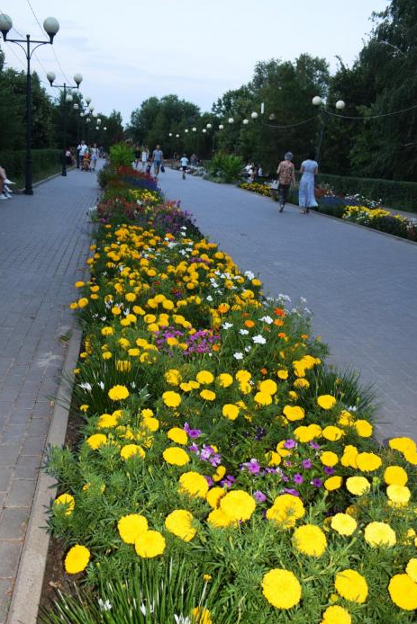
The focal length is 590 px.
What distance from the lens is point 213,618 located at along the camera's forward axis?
1.84m

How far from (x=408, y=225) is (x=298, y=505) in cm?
1515

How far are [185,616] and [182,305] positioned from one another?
3454 mm

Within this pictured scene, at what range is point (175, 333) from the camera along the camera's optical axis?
4375mm

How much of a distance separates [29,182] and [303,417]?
18395mm

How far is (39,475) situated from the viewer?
318 centimetres

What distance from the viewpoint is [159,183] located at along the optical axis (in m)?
33.4

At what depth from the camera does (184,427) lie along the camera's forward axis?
10.1 ft

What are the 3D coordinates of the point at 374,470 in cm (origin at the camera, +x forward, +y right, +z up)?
(265, 75, -72)

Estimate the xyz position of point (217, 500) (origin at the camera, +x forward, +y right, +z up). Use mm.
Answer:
(2262, 35, -736)

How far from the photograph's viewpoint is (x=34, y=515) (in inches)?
109

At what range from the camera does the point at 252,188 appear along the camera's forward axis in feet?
106

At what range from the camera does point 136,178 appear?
59.9 feet

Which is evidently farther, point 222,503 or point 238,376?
point 238,376

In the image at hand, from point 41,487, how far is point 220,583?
128 cm

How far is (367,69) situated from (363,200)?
19322mm

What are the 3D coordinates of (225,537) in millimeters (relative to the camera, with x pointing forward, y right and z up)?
(2051, 61, -800)

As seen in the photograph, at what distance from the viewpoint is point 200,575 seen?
209 cm

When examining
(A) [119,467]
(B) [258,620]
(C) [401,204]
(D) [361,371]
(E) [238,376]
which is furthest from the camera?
(C) [401,204]

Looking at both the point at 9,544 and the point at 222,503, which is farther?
the point at 9,544

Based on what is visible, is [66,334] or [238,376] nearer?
[238,376]

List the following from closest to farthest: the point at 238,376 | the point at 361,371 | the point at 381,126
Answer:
the point at 238,376, the point at 361,371, the point at 381,126

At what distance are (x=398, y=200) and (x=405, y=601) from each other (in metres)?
27.0
